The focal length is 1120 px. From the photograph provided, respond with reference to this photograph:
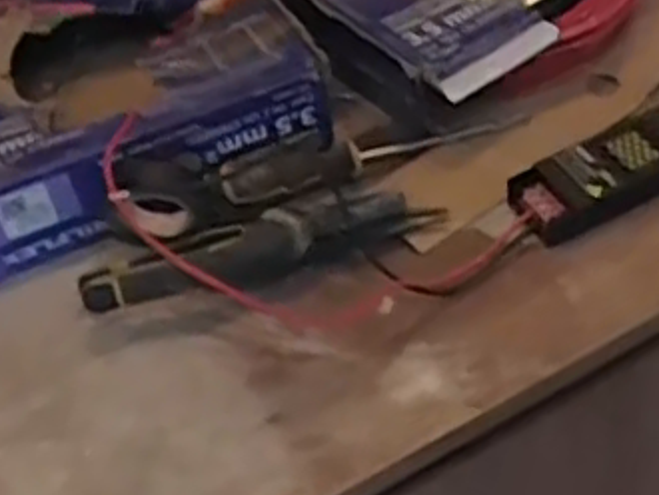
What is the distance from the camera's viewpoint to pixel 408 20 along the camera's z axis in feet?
2.509

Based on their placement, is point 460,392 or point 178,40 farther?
point 178,40

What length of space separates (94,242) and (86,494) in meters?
0.187

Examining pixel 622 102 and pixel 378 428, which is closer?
pixel 378 428

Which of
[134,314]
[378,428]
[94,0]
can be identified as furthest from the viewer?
[94,0]

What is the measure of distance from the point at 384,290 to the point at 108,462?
18.4 cm

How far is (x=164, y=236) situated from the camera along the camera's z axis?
748 millimetres

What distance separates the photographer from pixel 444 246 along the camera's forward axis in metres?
0.714

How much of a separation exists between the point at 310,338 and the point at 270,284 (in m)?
0.046

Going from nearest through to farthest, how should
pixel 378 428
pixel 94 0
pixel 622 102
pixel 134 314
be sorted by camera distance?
pixel 378 428 → pixel 134 314 → pixel 622 102 → pixel 94 0

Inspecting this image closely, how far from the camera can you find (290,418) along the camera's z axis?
2.077 ft

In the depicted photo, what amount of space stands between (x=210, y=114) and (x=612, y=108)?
0.282 meters

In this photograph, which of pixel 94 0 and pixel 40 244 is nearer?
pixel 40 244

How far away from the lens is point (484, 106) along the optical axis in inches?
29.20

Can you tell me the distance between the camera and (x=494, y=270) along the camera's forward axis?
69.5cm

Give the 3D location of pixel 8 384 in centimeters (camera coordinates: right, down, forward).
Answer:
(-18.9, 8.0, 68.9)

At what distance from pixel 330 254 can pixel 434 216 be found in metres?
0.071

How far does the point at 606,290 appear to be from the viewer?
0.652 meters

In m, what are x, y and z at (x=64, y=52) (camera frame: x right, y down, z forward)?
(-0.199, -0.147, 0.856)

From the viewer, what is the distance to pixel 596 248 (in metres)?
0.674

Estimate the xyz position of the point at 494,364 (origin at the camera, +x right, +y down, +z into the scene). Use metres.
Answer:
(0.094, 0.066, 0.639)

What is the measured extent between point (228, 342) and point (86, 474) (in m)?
0.112

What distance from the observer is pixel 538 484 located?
74.7 cm
